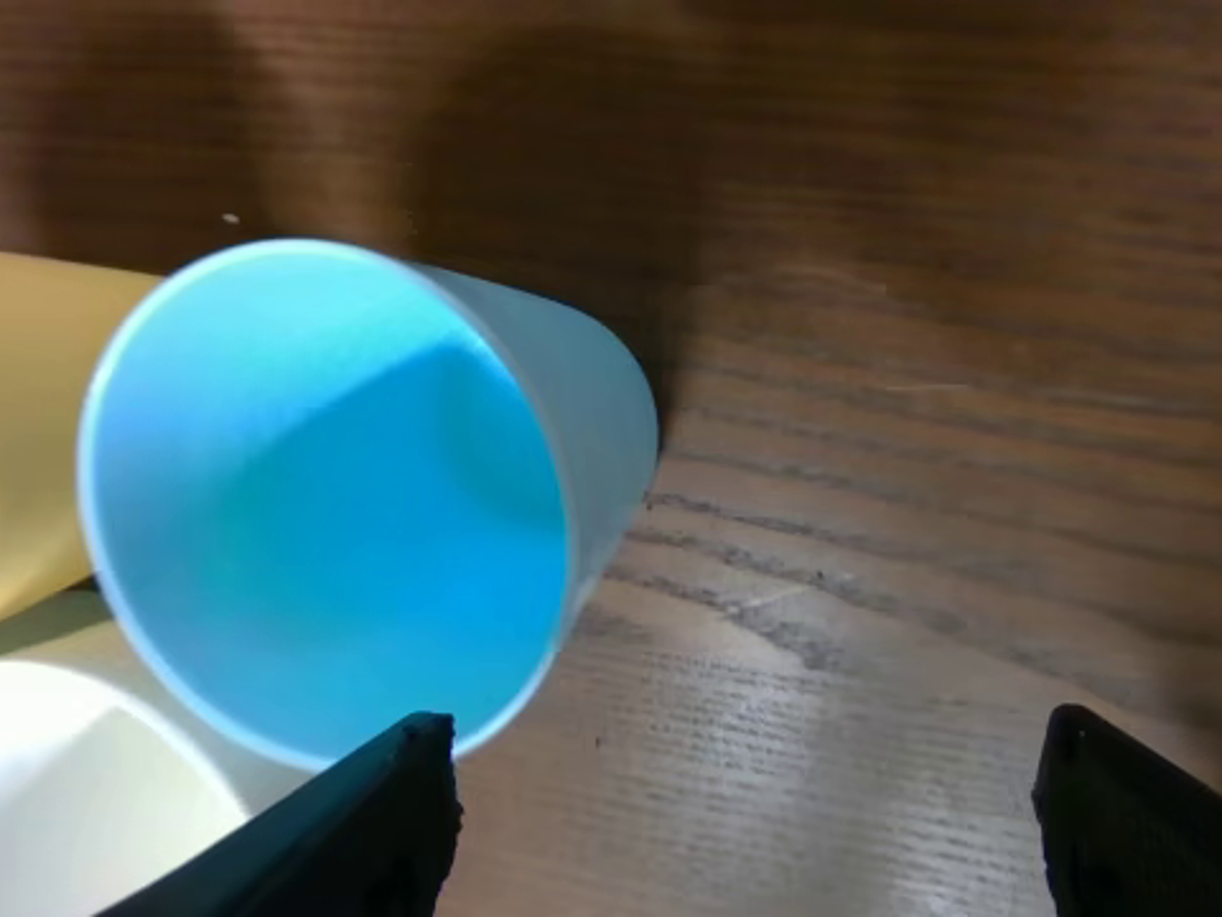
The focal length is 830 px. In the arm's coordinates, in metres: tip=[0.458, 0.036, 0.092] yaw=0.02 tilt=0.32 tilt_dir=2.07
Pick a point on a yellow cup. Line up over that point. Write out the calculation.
Yellow cup: pixel (14, 314)
Spot straight below the gripper: (791, 530)
Offset right in the picture ≈ -0.123 m
Offset up in the picture ≈ 0.049 m
Picture right, in the arm's axes = (cos(yaw), sin(yaw)) = (cos(0.02), sin(0.02)) = (1.000, 0.020)
Picture up, in the arm's axes = (-sin(yaw), cos(yaw)) = (-0.020, 1.000)
Move = offset right × picture right + offset up × picture up = -0.123 × (1.000, 0.020) + 0.049 × (-0.020, 1.000) = (-0.124, 0.047) m
New position = tip + move = (0.458, 0.036) + (-0.124, 0.047) = (0.334, 0.083) m
Length of the move = √((-0.124)² + 0.047²) = 0.133 m
Lined up before the move (within 0.02 m)? 0.133 ≥ 0.02, so no
